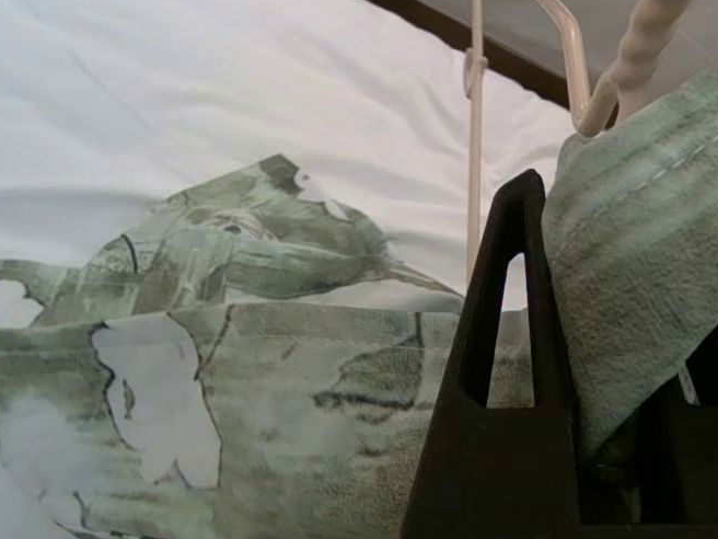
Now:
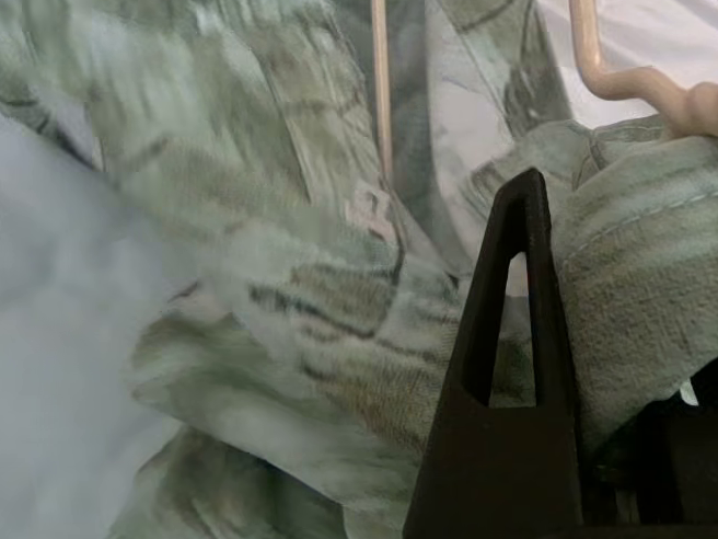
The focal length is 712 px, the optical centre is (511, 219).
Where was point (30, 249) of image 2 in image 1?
out of view
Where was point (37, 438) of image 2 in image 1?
out of view
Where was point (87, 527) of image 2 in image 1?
out of view
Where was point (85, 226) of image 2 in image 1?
out of view
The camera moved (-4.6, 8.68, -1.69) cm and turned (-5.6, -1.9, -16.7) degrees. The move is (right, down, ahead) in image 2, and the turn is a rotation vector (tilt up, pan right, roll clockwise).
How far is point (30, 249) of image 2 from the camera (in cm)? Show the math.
In image 1: out of view, so can't triangulate
Depth by eye ~ 26.6 cm
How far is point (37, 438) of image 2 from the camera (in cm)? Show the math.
In image 1: out of view, so can't triangulate
Depth by eye ~ 24.5 cm
